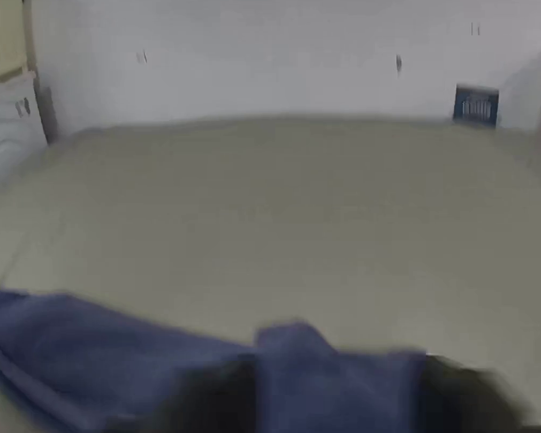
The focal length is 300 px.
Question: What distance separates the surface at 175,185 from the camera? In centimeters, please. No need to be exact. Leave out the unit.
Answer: 59

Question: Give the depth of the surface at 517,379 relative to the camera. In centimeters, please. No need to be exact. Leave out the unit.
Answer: 18

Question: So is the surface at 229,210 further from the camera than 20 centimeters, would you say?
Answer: yep

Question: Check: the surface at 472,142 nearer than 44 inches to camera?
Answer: yep

